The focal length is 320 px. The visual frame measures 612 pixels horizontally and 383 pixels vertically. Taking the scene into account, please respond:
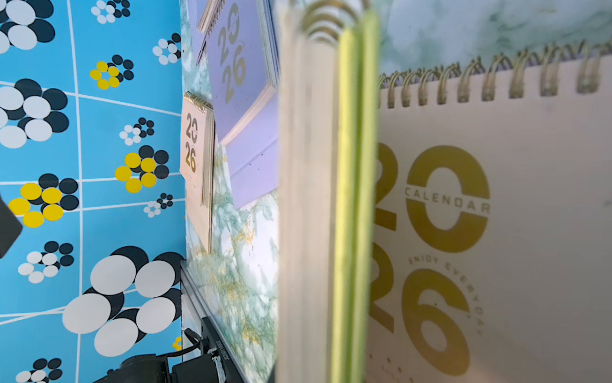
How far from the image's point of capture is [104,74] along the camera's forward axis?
22.44 inches

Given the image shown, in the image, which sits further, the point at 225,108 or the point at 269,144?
the point at 225,108

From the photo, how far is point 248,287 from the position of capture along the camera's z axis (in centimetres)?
34.0

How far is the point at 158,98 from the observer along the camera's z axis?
0.62 metres

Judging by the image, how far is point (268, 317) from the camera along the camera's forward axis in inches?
11.98

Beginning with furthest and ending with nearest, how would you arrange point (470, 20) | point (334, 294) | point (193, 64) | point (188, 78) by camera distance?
point (188, 78), point (193, 64), point (470, 20), point (334, 294)

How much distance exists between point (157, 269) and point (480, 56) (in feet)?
2.33

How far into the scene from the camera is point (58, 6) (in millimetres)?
521

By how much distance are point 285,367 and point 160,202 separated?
669 mm

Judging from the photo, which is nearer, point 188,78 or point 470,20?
point 470,20

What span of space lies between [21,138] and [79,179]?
0.336ft

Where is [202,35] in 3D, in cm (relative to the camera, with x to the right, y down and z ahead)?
(-14.7, -20.9, 44.0)

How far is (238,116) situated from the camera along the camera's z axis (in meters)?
0.32

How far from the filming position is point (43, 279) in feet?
1.88

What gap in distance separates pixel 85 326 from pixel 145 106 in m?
0.42

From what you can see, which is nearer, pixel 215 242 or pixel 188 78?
pixel 215 242

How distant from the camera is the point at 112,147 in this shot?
59.6cm

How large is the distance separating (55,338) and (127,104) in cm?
43.5

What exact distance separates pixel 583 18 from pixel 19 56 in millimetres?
708

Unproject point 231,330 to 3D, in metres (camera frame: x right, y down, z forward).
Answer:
(-0.094, 0.163, 0.403)

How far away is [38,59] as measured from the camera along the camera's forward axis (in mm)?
518

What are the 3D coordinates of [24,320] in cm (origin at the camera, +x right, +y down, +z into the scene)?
(-50.6, 21.5, 57.0)

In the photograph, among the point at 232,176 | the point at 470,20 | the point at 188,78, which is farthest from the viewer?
the point at 188,78
